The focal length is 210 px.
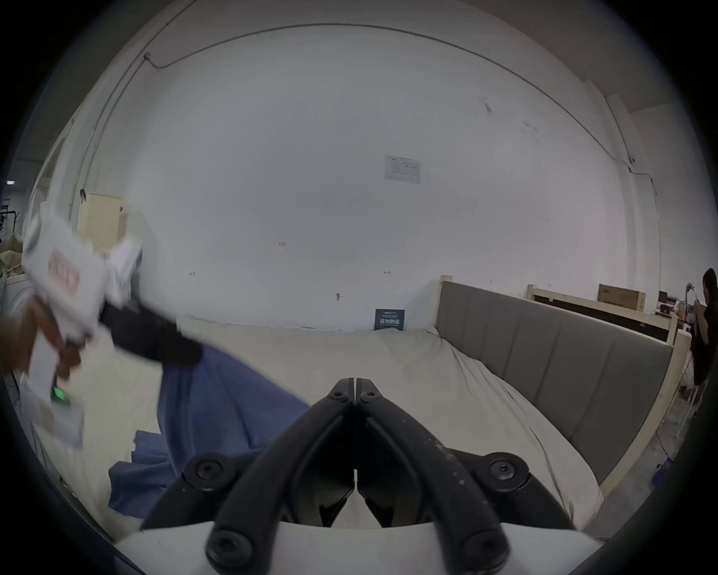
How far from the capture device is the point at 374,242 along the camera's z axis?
1.188 metres

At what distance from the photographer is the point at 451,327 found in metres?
0.960

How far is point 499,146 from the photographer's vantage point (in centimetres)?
115.4

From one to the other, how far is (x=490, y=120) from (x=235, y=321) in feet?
7.811

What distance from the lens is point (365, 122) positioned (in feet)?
3.541

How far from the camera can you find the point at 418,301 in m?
1.251

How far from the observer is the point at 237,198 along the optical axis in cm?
108.6

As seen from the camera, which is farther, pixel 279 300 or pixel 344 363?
pixel 279 300

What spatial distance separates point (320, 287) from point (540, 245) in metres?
1.706

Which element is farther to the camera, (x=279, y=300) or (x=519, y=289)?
(x=519, y=289)

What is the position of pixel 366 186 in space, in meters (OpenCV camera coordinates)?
(0.043, -0.588, 1.143)

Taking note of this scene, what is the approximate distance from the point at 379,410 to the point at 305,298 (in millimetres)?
1164

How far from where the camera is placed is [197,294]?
1132mm

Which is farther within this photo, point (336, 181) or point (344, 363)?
point (336, 181)

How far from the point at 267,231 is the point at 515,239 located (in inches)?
65.80

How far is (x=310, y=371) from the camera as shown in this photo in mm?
667

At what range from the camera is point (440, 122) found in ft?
3.633

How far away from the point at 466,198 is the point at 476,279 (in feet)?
1.758

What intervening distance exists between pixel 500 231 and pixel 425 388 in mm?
1234

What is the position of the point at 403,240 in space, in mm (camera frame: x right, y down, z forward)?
(256, -277, 1199)

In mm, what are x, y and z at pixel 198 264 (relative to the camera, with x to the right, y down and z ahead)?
(-1037, -152, 1112)
